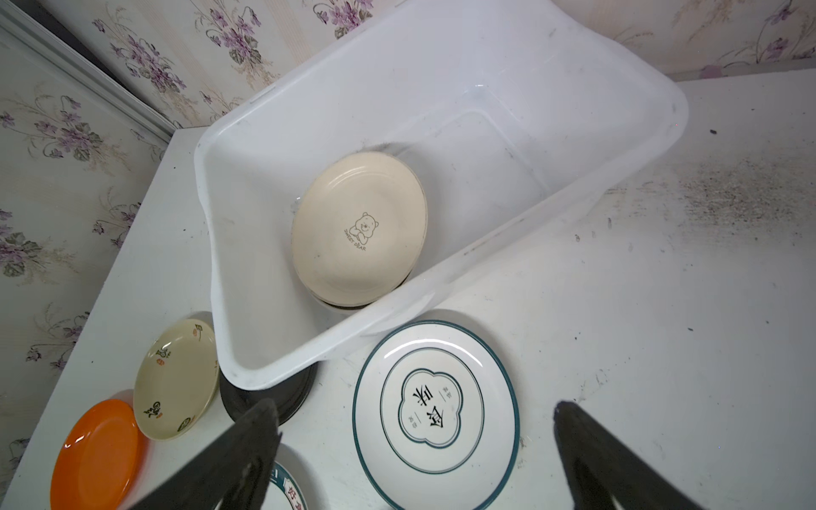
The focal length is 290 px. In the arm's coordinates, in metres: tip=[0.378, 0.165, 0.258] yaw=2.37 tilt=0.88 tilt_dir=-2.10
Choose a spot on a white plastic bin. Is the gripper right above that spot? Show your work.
White plastic bin: pixel (522, 112)
Where the gripper would land: (471, 386)
Gap right in the picture ≈ 0.097 m
Gap up in the picture ≈ 0.322 m
Picture right, in the arm's axes = (cos(yaw), sin(yaw)) = (cos(2.37), sin(2.37)) = (-0.717, 0.697)
Picture up, in the arm's axes = (-sin(yaw), cos(yaw)) = (-0.697, -0.717)
Move = gap right · picture right + gap up · picture up = 0.097 · (-0.717, 0.697) + 0.322 · (-0.697, -0.717) = (-0.294, -0.163) m
Target = tip + move = (0.378, 0.165) + (-0.294, -0.163) = (0.084, 0.002) m
Distance to move = √((-0.294)² + (-0.163)²) = 0.336 m
Lined up (within 0.02 m)? 0.336 ≥ 0.02, so no
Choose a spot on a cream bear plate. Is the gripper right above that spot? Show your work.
Cream bear plate: pixel (361, 218)
Where the gripper would land: (471, 386)
Gap right in the picture ≈ -0.136 m
Gap up in the picture ≈ 0.206 m
Picture right, in the arm's axes = (cos(yaw), sin(yaw)) = (cos(2.37), sin(2.37)) = (-0.717, 0.697)
Picture up, in the arm's axes = (-sin(yaw), cos(yaw)) = (-0.697, -0.717)
Move = gap right · picture right + gap up · picture up = -0.136 · (-0.717, 0.697) + 0.206 · (-0.697, -0.717) = (-0.046, -0.242) m
Target = tip + move = (0.378, 0.165) + (-0.046, -0.242) = (0.332, -0.077) m
Distance to move = √((-0.046)² + (-0.242)²) = 0.246 m
Lined up (within 0.02 m)? 0.246 ≥ 0.02, so no
